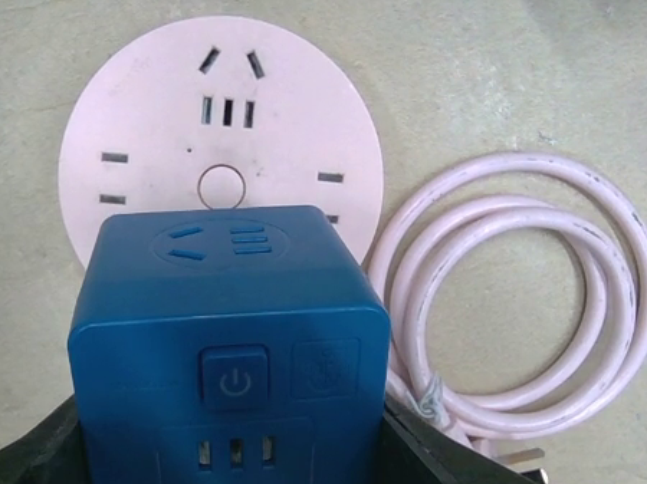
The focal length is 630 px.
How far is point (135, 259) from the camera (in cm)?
13.1
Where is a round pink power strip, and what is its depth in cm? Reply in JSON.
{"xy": [220, 122], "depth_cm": 18.7}
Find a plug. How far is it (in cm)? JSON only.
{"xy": [229, 341], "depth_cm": 10.9}
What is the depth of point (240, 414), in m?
0.114
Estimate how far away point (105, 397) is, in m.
0.111
